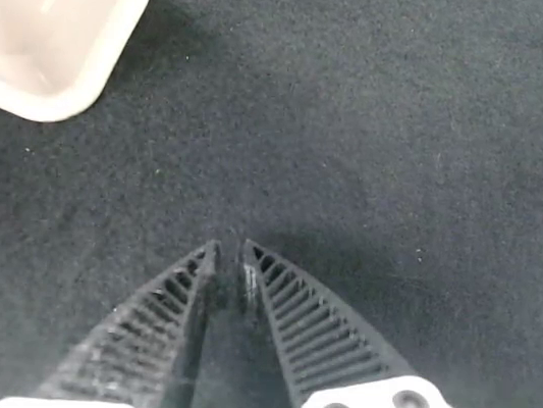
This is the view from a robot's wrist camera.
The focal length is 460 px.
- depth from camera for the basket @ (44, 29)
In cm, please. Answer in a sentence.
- The basket @ (44, 29) is at a depth of 11cm.
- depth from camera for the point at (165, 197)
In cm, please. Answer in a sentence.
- The point at (165, 197) is at a depth of 14cm.
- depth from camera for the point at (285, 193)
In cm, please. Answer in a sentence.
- The point at (285, 193) is at a depth of 14cm.
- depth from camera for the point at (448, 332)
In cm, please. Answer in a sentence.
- The point at (448, 332) is at a depth of 14cm.
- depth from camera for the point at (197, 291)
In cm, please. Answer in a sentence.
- The point at (197, 291) is at a depth of 10cm.
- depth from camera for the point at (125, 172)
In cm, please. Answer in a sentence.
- The point at (125, 172) is at a depth of 14cm.
